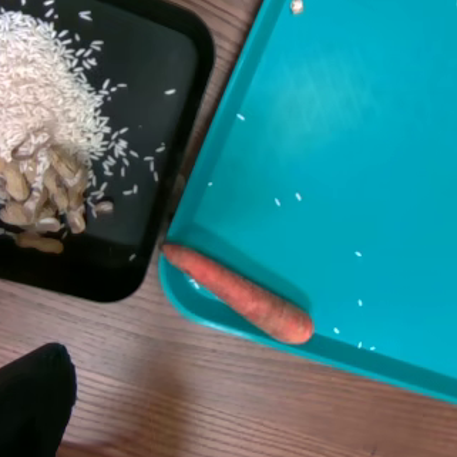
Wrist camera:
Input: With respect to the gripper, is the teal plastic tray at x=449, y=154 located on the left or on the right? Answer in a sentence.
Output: The side of the gripper that the teal plastic tray at x=449, y=154 is on is the right.
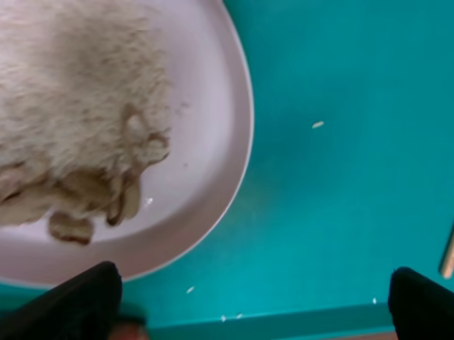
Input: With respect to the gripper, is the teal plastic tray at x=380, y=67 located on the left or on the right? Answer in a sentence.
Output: The side of the gripper that the teal plastic tray at x=380, y=67 is on is the right.
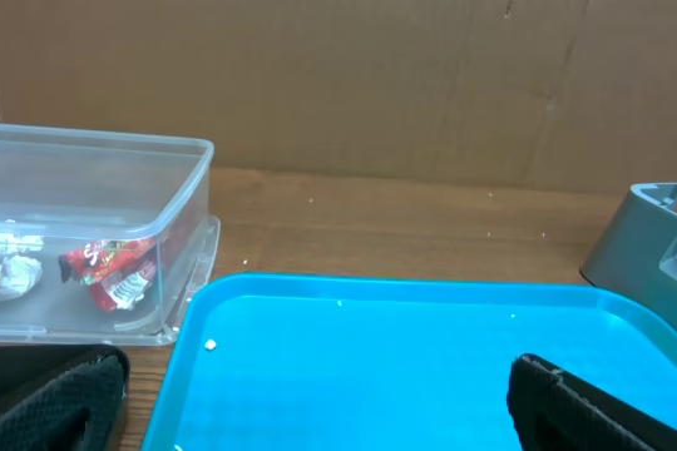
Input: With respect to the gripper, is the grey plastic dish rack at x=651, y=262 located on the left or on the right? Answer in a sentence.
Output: The side of the gripper that the grey plastic dish rack at x=651, y=262 is on is the right.
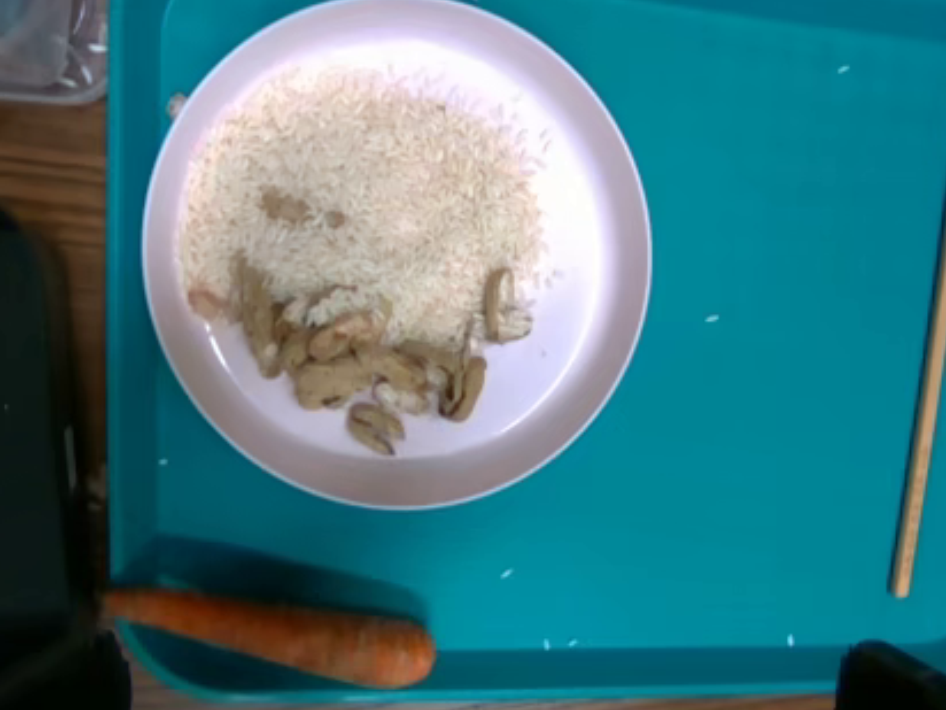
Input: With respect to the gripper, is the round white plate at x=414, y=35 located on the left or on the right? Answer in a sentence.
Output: The side of the gripper that the round white plate at x=414, y=35 is on is the left.
